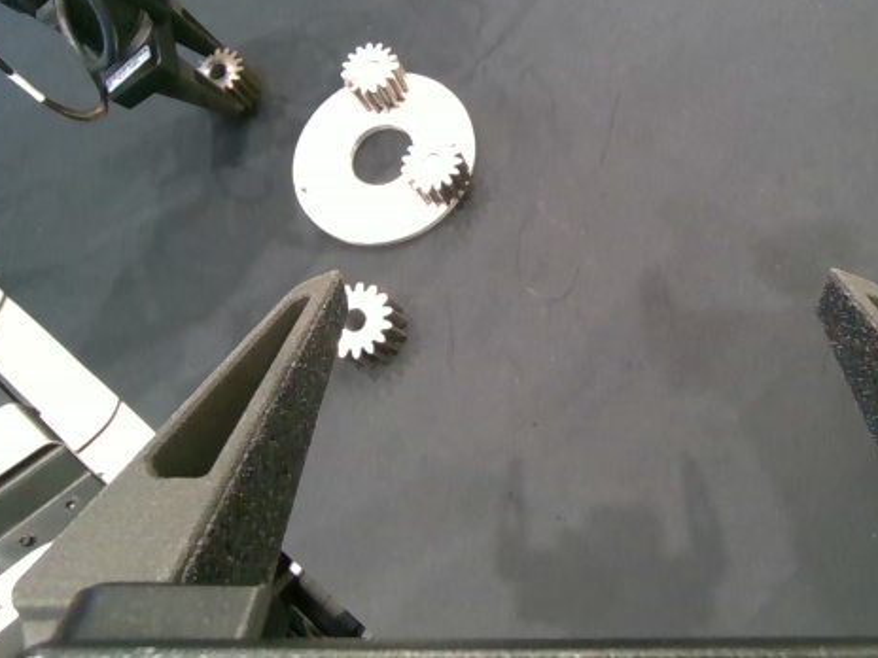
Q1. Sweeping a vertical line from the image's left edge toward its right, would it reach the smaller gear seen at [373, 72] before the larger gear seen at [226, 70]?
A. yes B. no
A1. B.

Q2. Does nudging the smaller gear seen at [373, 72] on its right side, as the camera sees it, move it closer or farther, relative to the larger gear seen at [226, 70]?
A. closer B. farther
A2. A.

